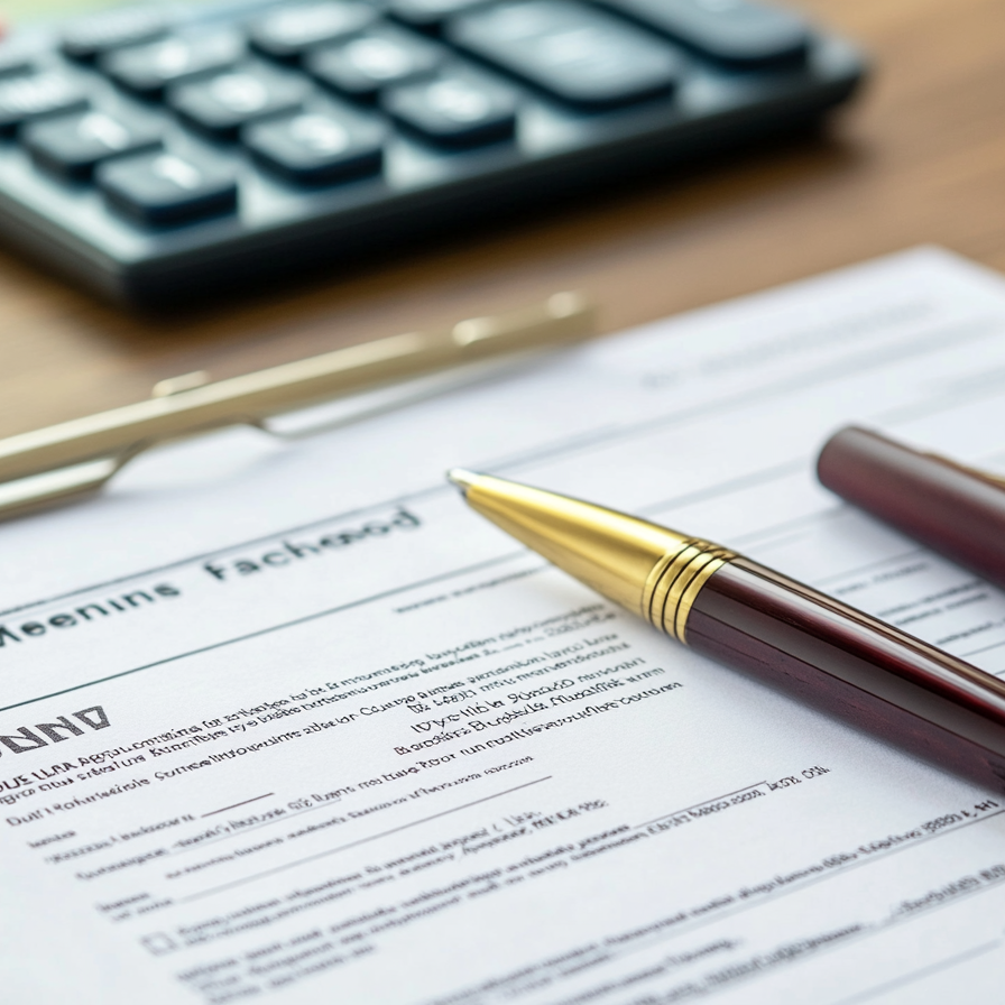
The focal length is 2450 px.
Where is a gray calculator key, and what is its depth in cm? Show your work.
Pixel: (86, 141)
Endpoints: (25, 146), (162, 132)
Span in the image = sqrt((162 - 25)^2 + (146 - 132)^2) = 138 px
True span ≈ 1.9 cm
Distance from the camera = focal length * true span / span in the image = 2450 * 1.9 / 138 = 33.7 cm
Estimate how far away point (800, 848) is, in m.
0.25
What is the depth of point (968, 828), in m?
0.25
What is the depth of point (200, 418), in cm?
30.9
